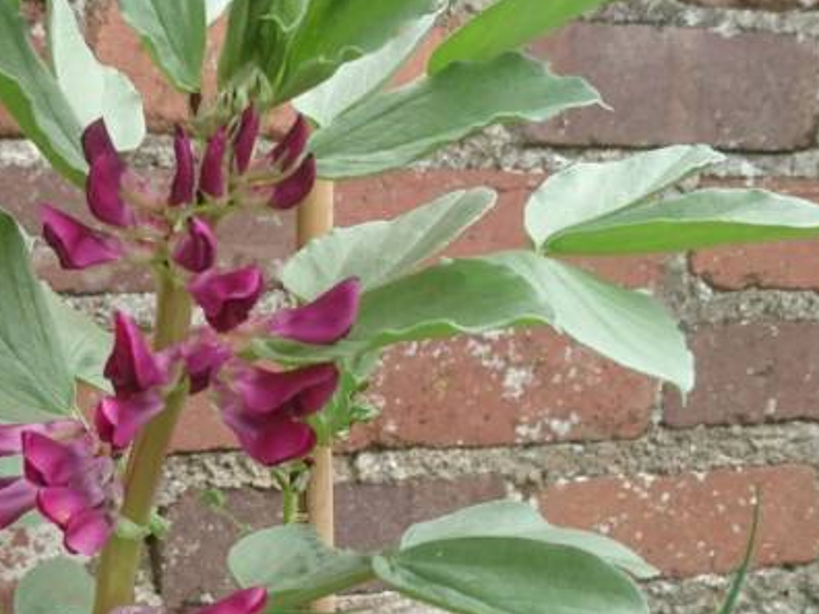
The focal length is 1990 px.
**I want to know how far the dark purple bud near (x=319, y=317) is from the surface at (x=189, y=247). I need it in centimetres. A rough figure will do. Format: JSON**
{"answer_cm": 5}

**In this picture, how far from the camera is the dark purple bud near (x=319, y=317), in centimetres? A rough figure will do. Format: JSON**
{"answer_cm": 68}

**I need to know: is the surface at (x=302, y=23) over 200 cm from the camera? Format: JSON**
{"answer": false}

**Tell me if the surface at (x=513, y=584) is farther away than the surface at (x=770, y=610). Format: JSON**
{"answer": false}

**The surface at (x=189, y=247) is how far from the camera, in centimetres? A rough figure will do. Format: JSON**
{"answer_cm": 68}

